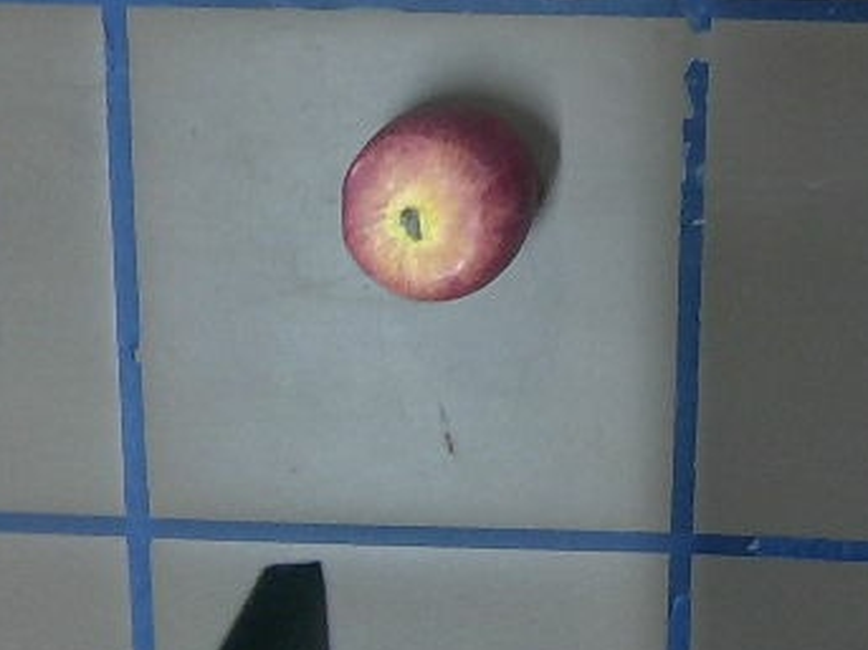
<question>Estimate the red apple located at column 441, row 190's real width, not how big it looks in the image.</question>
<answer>Probably around 3.1 in.</answer>
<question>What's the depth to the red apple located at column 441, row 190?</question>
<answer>About 16.9 in from the camera.</answer>
